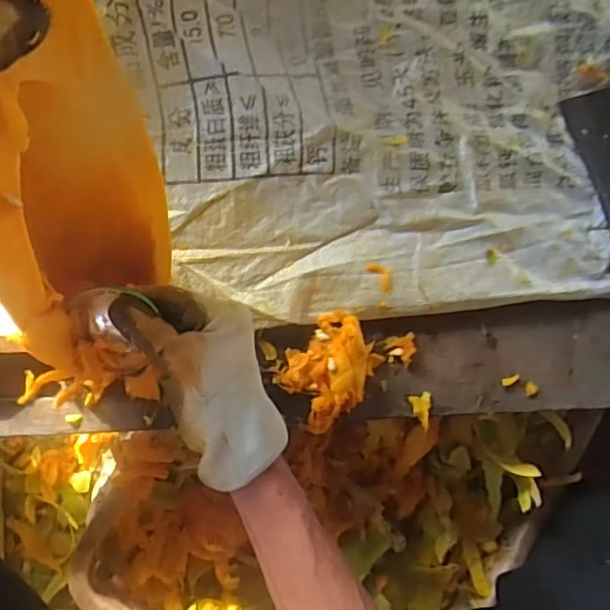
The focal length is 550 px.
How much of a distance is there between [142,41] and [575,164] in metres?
0.375

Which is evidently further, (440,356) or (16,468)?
(16,468)

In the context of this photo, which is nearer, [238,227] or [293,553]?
[293,553]

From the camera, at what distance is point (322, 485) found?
0.514m

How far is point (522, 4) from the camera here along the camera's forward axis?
486 mm

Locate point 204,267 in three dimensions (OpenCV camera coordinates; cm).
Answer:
(-7.9, -2.9, 41.0)

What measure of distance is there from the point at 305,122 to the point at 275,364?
0.623ft

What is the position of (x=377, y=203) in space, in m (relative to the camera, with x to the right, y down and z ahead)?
(0.054, -0.082, 0.452)

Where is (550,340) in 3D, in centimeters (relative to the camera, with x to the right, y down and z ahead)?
(19.8, 2.8, 50.2)

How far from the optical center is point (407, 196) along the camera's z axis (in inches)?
18.03

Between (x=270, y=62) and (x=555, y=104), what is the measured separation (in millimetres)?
250

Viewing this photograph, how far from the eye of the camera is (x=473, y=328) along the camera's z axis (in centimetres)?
48.2

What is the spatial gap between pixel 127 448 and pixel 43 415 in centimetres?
9.1

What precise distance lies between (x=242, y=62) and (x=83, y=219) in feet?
0.605

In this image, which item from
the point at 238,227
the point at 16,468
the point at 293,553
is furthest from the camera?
the point at 16,468

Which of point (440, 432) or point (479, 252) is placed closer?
point (479, 252)

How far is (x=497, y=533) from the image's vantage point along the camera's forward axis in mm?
562

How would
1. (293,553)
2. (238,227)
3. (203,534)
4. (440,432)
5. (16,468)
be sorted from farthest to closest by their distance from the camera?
(16,468) > (440,432) > (203,534) > (238,227) > (293,553)

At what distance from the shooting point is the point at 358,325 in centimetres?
44.2

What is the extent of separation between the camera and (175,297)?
328 millimetres

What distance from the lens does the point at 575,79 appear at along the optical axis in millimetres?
508

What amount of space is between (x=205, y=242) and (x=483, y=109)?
0.861 feet

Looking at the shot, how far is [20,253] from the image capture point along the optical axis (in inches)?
10.56
